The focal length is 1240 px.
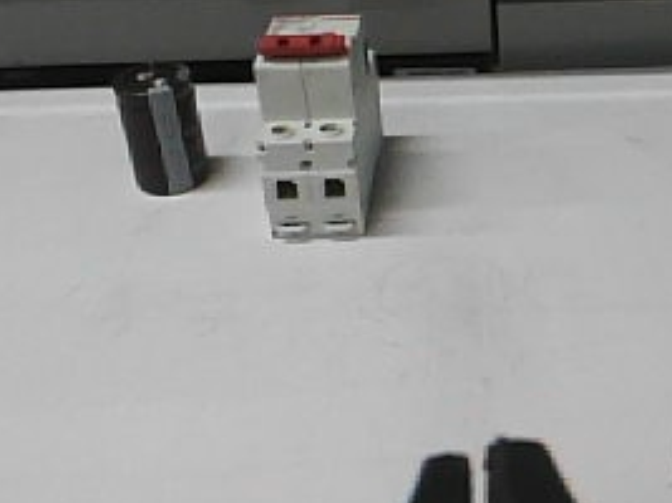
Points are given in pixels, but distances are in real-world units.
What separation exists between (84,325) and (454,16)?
0.223 m

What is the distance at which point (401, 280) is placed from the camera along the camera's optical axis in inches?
17.24

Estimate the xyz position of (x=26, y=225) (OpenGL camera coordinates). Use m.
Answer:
(-0.119, 0.011, -0.501)

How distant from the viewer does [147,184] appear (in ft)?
1.668

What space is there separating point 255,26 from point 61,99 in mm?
97

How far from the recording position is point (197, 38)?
0.582m

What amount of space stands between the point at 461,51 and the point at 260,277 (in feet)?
0.575

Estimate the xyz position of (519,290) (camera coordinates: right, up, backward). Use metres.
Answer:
(0.063, -0.014, -0.423)

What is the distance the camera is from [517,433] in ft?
1.195

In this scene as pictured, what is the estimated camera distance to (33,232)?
1.629 feet

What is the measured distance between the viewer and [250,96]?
57.5cm

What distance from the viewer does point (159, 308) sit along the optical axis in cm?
44.2

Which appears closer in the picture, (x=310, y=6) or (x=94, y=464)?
(x=94, y=464)

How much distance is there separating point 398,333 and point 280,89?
10.0 cm

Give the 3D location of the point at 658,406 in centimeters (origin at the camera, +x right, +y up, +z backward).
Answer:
(9.6, -4.6, -36.5)

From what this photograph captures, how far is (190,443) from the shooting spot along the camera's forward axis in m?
0.381

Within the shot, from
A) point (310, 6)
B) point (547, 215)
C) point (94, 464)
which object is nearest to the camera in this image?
point (94, 464)

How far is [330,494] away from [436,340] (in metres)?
0.073

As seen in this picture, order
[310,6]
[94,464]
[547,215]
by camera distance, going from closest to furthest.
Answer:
[94,464]
[547,215]
[310,6]

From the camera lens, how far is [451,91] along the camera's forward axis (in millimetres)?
557

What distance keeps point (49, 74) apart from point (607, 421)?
13.87 inches
